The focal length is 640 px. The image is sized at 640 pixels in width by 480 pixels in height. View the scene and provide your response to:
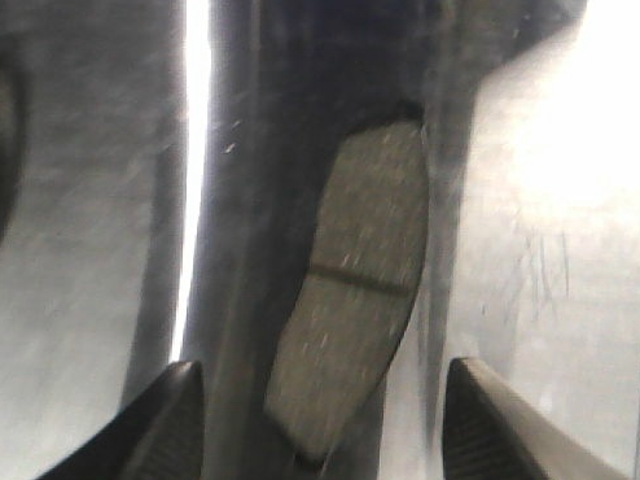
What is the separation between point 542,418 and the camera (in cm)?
9.6

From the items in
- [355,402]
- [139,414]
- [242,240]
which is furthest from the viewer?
[242,240]

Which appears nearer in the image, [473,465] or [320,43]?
[473,465]

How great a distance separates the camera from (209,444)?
0.22 metres

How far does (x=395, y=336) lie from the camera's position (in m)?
0.20

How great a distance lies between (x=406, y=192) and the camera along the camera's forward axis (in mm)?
197

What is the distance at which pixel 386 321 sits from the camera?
19.7 cm

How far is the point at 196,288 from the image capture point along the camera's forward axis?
0.719 ft

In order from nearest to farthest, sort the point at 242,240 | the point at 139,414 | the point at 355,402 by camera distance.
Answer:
1. the point at 139,414
2. the point at 355,402
3. the point at 242,240

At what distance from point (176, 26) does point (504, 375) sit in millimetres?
159

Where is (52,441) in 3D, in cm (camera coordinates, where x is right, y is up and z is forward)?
(-9.3, -7.0, 22.4)

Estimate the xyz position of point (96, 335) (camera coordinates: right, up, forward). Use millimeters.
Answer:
(-77, -33, 223)

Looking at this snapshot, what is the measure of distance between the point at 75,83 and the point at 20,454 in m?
0.13

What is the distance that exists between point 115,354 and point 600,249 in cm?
16.4

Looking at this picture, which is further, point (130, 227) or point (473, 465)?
point (130, 227)

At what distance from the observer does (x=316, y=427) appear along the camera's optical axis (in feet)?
0.65

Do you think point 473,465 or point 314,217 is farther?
point 314,217

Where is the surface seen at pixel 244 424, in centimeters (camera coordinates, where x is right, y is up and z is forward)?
(-2.5, -6.2, 21.4)

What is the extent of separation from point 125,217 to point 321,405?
0.09 meters

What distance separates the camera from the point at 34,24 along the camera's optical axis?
0.23 m

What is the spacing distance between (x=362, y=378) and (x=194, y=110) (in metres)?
0.10

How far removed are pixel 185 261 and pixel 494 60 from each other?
0.12 m

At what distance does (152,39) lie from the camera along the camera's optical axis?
222 mm
